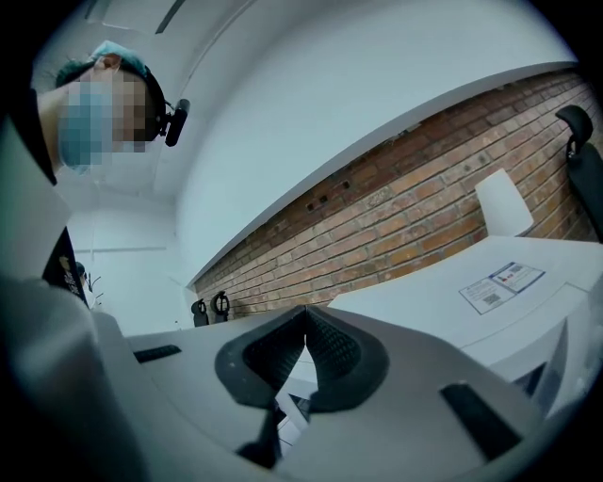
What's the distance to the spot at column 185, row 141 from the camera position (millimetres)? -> 1281 millimetres
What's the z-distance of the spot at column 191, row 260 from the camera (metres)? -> 1.39 metres
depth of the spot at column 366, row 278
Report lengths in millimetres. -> 530 millimetres
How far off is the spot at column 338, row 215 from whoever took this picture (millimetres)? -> 596 millimetres
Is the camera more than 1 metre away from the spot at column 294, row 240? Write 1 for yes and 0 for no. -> 0
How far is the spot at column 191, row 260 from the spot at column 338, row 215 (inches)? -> 67 inches
